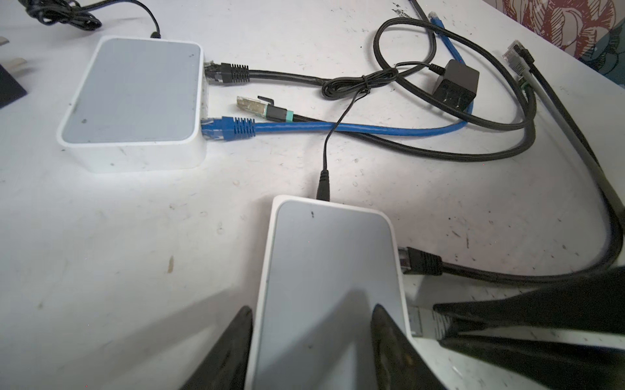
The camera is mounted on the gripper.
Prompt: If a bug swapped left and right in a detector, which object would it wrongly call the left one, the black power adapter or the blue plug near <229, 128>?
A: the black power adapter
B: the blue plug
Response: A

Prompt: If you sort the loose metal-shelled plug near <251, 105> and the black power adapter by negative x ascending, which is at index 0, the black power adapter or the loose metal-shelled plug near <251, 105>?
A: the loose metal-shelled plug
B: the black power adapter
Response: B

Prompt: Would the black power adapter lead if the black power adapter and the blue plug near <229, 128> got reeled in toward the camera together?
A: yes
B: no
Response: B

